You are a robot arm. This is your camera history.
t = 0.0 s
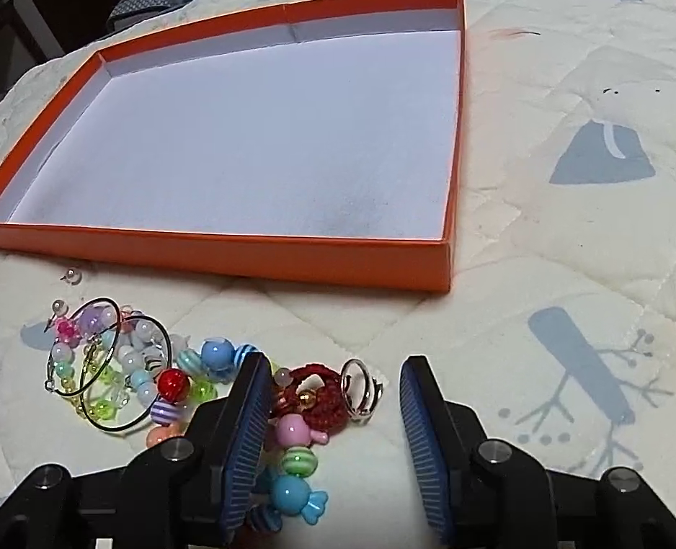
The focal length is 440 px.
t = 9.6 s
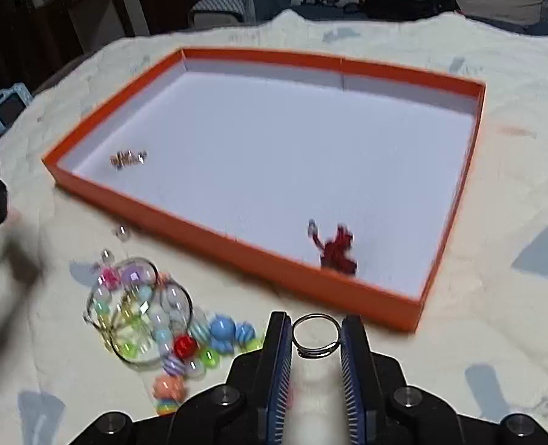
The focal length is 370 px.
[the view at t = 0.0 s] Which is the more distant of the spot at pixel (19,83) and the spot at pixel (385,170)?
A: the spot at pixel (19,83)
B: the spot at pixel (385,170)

A

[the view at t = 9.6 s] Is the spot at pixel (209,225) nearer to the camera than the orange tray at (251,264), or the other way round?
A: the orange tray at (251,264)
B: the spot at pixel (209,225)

A

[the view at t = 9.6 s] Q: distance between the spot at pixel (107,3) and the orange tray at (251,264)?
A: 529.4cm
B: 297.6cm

B

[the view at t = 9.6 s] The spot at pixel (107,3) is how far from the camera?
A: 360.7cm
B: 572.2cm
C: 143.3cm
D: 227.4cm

D

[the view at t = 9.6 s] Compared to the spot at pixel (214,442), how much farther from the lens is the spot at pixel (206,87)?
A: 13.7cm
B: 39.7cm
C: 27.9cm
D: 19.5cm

C

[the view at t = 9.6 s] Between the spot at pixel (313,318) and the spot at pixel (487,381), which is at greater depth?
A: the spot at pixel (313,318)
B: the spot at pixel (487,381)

A

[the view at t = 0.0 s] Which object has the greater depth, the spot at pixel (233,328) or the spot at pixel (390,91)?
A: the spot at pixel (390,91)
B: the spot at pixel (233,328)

A

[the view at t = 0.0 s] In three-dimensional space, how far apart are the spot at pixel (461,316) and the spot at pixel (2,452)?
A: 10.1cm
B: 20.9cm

B

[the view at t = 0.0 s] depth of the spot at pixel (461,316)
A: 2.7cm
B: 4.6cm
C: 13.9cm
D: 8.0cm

C

